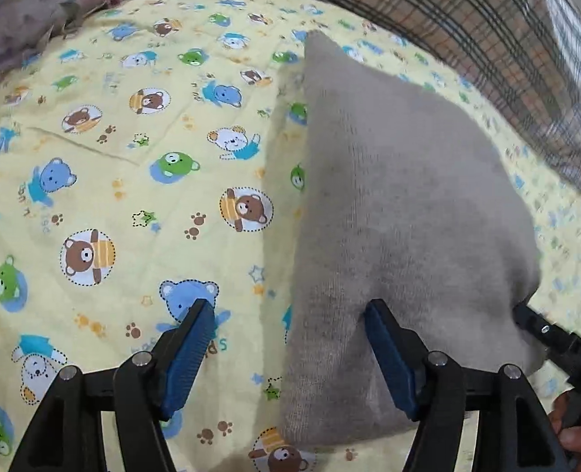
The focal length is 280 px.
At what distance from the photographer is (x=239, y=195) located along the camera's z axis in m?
0.172

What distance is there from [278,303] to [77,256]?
0.379 feet

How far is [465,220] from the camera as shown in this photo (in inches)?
5.88

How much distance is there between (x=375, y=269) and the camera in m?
0.121

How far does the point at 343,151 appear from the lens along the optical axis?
0.459 feet

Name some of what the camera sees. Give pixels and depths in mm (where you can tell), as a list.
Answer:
- bed (83, 182): 134 mm
- beige knitted garment (406, 222): 132 mm
- plaid blanket (496, 43)

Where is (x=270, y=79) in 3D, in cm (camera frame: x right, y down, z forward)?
(-2.0, -15.4, 24.0)

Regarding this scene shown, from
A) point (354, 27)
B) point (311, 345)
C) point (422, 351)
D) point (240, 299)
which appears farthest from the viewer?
point (354, 27)

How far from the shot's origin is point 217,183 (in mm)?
170

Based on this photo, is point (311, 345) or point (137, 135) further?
point (137, 135)

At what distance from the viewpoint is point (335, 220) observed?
12.8 centimetres

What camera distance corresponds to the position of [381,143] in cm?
14.9

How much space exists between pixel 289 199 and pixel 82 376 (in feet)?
0.514

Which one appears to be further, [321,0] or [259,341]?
[321,0]

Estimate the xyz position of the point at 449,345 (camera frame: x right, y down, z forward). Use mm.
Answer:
(85, 59, 122)

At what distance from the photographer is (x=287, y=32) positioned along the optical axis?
29.3cm

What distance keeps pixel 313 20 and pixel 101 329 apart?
45.5cm

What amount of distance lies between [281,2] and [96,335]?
49.6 cm
